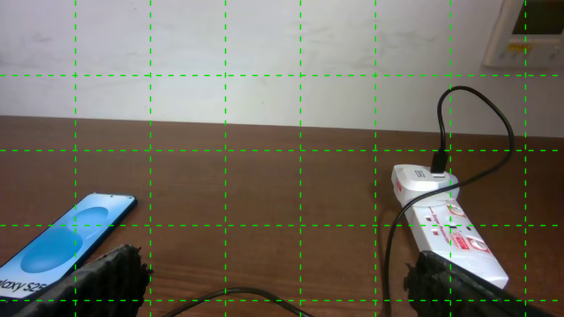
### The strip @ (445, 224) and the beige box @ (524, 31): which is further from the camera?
The beige box is further away.

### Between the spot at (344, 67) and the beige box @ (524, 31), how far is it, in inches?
Looks like 12.3 inches.

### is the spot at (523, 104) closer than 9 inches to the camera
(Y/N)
N

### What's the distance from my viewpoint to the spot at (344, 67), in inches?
22.1 inches, roughly.

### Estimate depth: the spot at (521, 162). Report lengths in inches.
Maybe 19.6 inches.

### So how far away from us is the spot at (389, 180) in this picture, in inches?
I'd say 17.6 inches.

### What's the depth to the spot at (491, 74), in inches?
The camera is 21.5 inches from the spot at (491, 74).

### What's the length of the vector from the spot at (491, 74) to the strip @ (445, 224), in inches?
It's about 15.5 inches.

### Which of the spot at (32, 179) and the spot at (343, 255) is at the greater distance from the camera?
The spot at (32, 179) is further away.

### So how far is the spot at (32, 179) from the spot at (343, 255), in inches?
Roughly 18.8 inches in a straight line.

